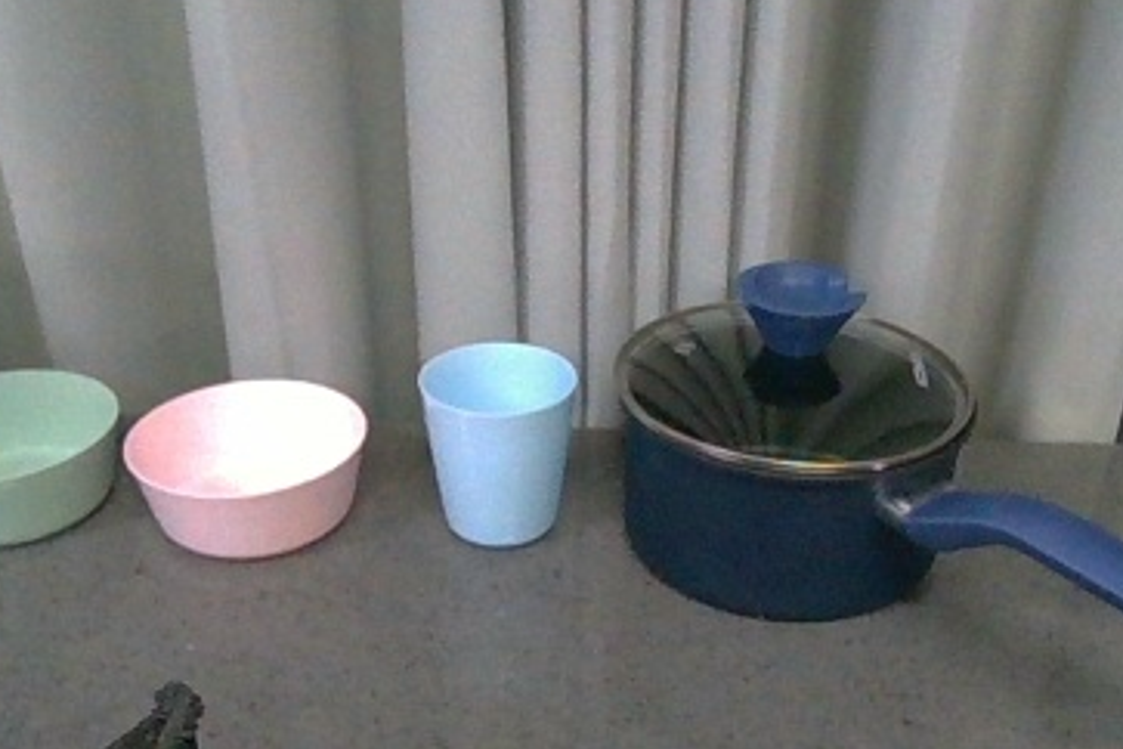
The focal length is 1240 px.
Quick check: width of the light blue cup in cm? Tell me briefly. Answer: The estimated width of the light blue cup is 6.5 centimeters.
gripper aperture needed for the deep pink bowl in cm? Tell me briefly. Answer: The deep pink bowl is approximately 11.1 centimeters in width.
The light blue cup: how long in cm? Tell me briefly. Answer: The length of the light blue cup is about 10.5 centimeters.
